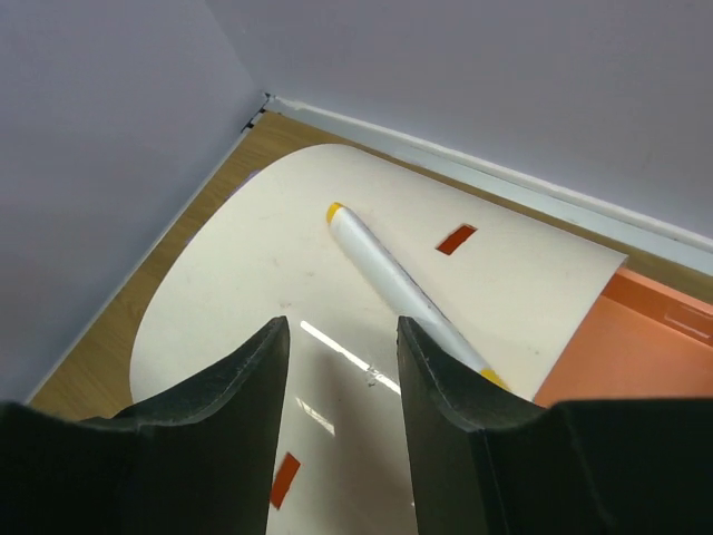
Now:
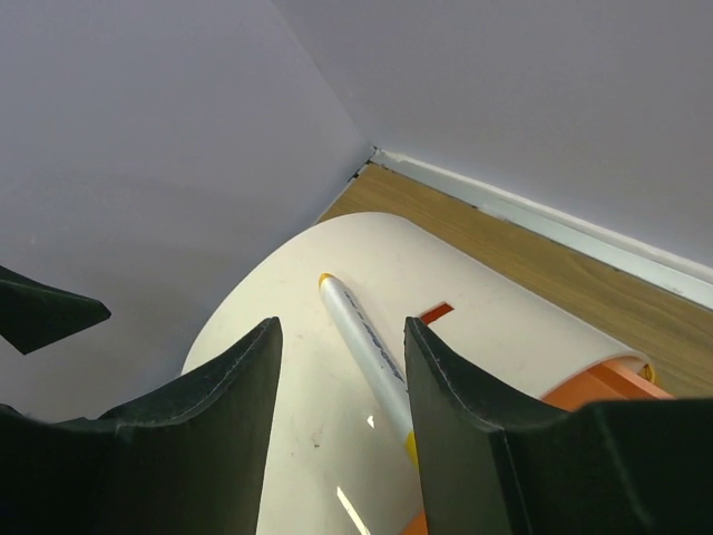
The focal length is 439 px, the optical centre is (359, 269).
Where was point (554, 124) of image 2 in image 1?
[478, 65]
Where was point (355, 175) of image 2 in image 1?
[249, 125]
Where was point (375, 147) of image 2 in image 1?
[268, 94]
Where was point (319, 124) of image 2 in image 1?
[205, 64]
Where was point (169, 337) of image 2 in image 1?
[37, 321]
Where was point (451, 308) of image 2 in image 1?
[473, 229]
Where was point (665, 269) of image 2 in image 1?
[564, 204]
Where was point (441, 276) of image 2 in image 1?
[446, 201]
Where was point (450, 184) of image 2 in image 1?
[358, 132]
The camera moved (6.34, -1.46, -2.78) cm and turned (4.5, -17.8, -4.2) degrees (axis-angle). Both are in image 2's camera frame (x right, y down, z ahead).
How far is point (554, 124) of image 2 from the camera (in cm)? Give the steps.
In image 1: (478, 65)
Lens distortion: small
With the camera's turn undone = (478, 65) rotated by (-4.5, 17.8, 4.2) degrees = (652, 94)
Disparity in x = 652 - 554 = 98 px
Pixels from centre = 652 - 359 = 293 px
Depth = (focal length * move right - pixels from centre * move ahead) / disparity = (439 * 6.34 - 293 * (-2.78)) / 98 = (2783.26 - (-814.54)) / 98 = 3597.8 / 98 = 36.7 cm
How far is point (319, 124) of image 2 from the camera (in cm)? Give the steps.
In image 1: (205, 64)
Lens distortion: small
With the camera's turn undone = (205, 64) rotated by (-4.5, 17.8, 4.2) degrees = (362, 109)
Disparity in x = 362 - 319 = 43 px
Pixels from centre = 362 - 359 = 3 px
Depth = (focal length * move right - pixels from centre * move ahead) / disparity = (439 * 6.34 - 3 * (-2.78)) / 43 = (2783.26 - (-8.34)) / 43 = 2791.6 / 43 = 64.9 cm
